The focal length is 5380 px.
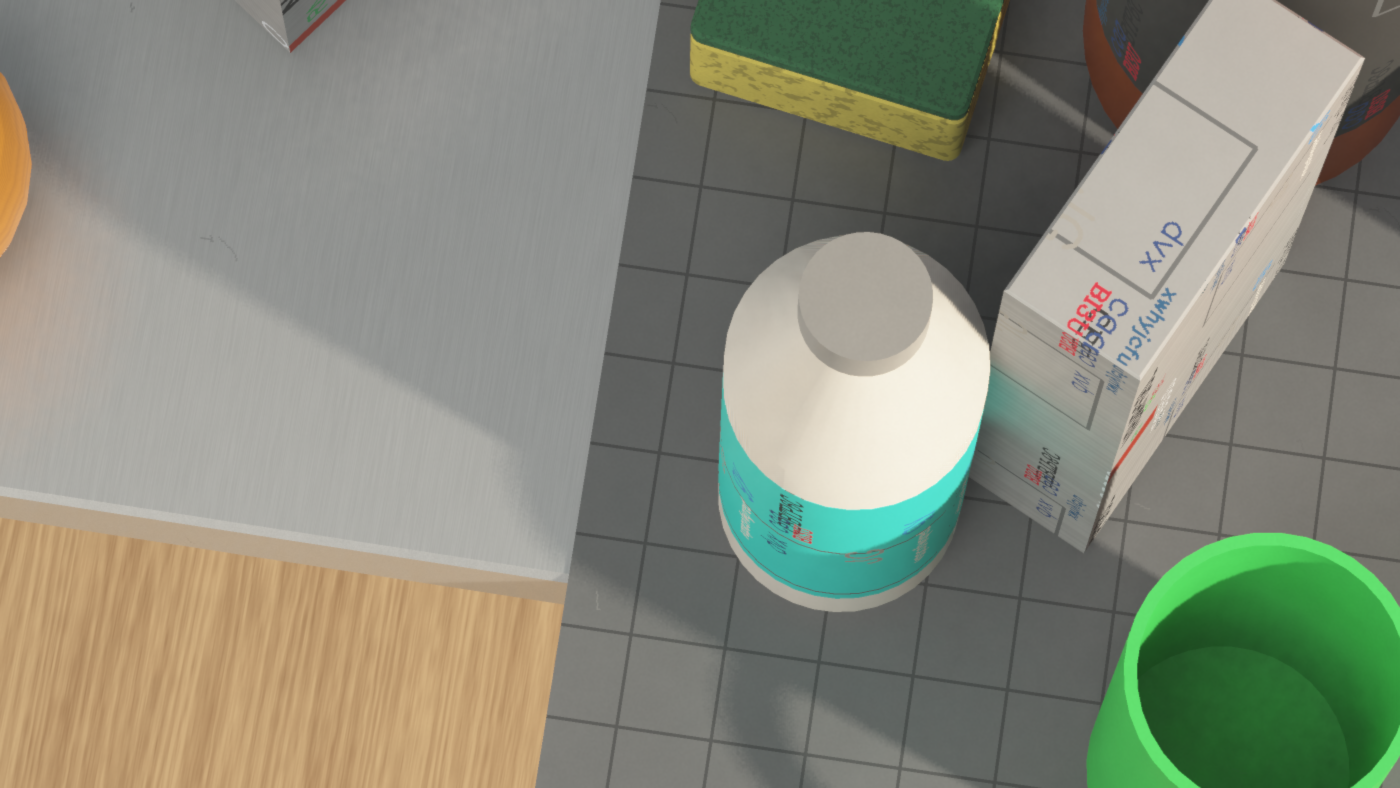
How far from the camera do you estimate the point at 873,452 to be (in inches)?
48.56

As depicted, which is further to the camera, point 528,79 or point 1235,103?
point 528,79

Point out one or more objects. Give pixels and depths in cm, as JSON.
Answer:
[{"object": "box", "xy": [1157, 261], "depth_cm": 121.5}]

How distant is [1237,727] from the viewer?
4.435 feet

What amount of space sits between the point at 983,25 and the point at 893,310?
0.182 m

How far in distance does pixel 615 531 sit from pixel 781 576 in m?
0.050

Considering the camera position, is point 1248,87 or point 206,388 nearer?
point 1248,87

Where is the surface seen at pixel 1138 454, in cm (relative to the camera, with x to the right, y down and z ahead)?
(10.9, 1.5, 133.2)

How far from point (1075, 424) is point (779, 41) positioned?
0.149 meters

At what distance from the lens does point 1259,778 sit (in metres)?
1.348

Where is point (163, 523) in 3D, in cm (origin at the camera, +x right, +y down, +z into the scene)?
(-13.7, 3.3, 137.4)

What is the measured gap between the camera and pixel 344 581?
2.138 metres

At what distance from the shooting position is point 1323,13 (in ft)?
4.121

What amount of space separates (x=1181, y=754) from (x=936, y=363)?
17.1cm

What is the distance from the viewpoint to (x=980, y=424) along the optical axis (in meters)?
1.322

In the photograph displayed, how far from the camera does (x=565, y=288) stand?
1.386 metres

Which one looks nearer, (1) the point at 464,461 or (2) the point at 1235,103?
(2) the point at 1235,103

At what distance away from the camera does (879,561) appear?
131.4cm
